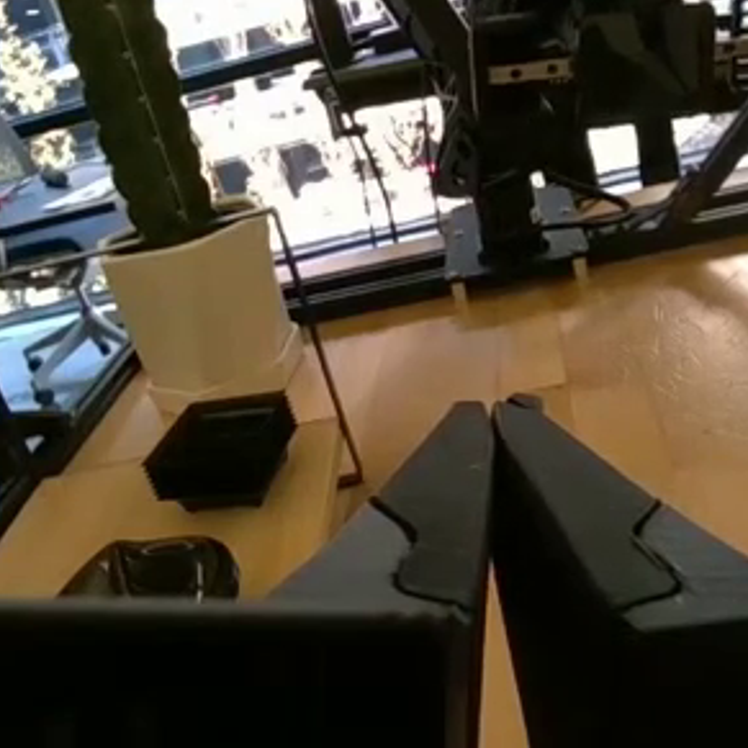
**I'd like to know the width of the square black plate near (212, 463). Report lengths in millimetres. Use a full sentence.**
The span of the square black plate near (212, 463) from edge to edge is 78 mm.

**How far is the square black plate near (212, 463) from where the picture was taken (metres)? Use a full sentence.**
The square black plate near (212, 463) appears at a camera distance of 0.458 m.

